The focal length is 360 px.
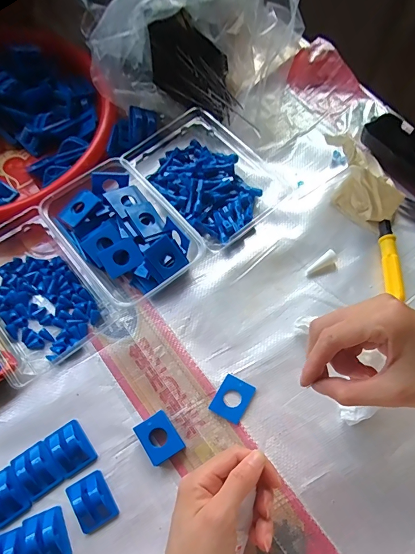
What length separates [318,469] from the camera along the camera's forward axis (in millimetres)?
300

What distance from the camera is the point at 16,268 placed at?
0.425m

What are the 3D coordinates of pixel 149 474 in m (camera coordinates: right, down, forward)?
(-0.053, 0.184, 0.307)

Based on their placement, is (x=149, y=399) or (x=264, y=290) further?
(x=264, y=290)

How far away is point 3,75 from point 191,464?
51.0cm

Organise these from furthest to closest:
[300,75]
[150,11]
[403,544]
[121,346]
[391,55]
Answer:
[391,55], [300,75], [150,11], [121,346], [403,544]

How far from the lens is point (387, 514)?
0.277 m

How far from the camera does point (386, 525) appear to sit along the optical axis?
0.895 feet

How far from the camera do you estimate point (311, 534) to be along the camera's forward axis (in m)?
0.271

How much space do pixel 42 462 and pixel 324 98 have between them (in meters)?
0.551

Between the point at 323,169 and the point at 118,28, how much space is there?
284mm

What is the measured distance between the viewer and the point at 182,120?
0.506 m

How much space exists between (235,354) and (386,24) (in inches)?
50.33

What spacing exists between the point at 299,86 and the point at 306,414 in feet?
1.453

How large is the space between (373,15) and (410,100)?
277 mm

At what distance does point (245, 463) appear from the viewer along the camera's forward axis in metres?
0.250

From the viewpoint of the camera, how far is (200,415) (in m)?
0.330

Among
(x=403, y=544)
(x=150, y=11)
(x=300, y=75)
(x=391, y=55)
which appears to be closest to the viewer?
(x=403, y=544)

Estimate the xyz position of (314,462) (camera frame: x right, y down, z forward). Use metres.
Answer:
(0.099, 0.172, 0.304)

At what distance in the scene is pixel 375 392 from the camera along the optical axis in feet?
0.784

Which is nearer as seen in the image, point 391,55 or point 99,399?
point 99,399

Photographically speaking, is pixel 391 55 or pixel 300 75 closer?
pixel 300 75

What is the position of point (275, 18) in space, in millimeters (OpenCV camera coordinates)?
(82, -288, 495)
